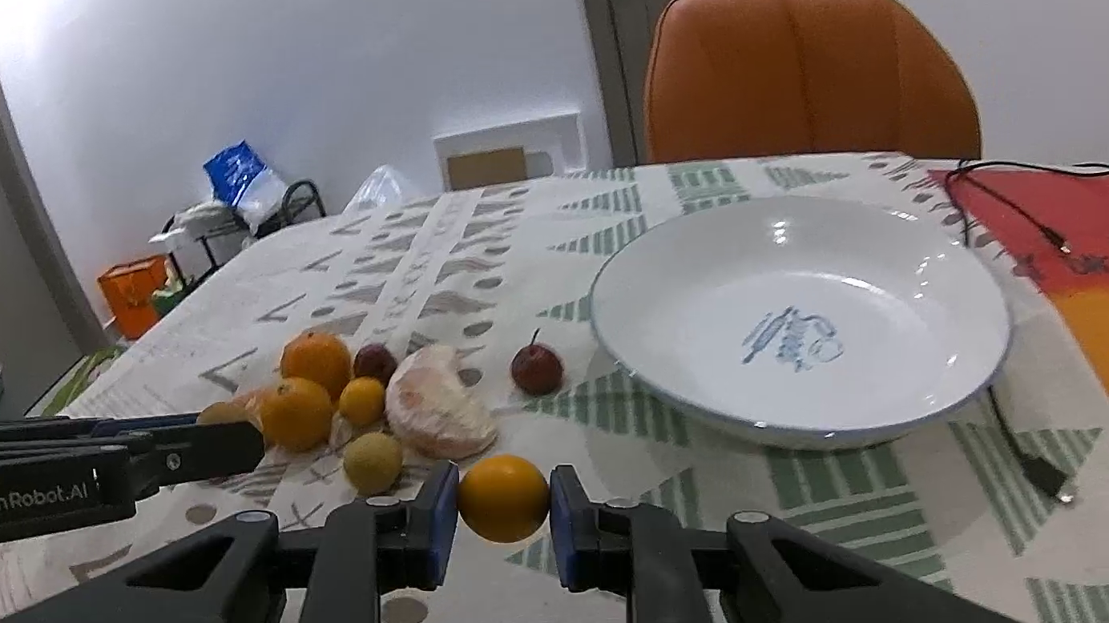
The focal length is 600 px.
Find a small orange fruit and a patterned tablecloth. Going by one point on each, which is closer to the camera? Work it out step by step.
Small orange fruit: at (504, 498), depth ≈ 12.8 cm
Patterned tablecloth: at (652, 446), depth ≈ 24.2 cm
Compare the depths: 12.8 < 24.2
Closer: small orange fruit
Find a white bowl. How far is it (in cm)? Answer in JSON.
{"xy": [800, 318], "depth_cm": 28.6}
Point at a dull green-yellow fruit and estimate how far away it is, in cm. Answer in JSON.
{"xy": [373, 464], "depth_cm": 24.9}
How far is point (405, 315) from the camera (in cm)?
37.5
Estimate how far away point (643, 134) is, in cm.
166.1
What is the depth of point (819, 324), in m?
0.28
